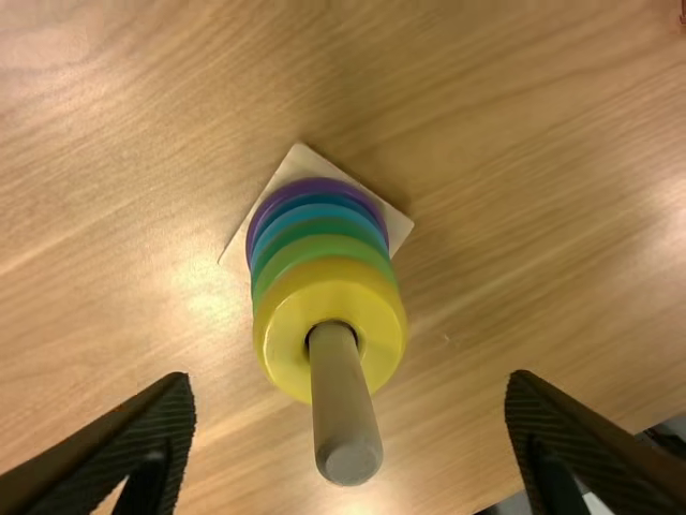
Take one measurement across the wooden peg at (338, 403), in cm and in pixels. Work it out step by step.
Real size ≈ 1.4 cm
Opposite edges: (312, 405), (371, 401)
Size in the image = sqrt((371 - 312)^2 + (405 - 401)^2) = 59 px
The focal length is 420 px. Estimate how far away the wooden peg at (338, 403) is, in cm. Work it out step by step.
Depth = focal length * real size / size in the image = 420 * 1.4 / 59 = 10.0 cm
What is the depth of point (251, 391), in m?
0.29
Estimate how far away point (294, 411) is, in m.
0.30
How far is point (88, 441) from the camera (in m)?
0.06
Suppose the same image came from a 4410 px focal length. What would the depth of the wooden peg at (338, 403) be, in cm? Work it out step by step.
Depth = focal length * real size / size in the image = 4410 * 1.4 / 59 = 104.6 cm
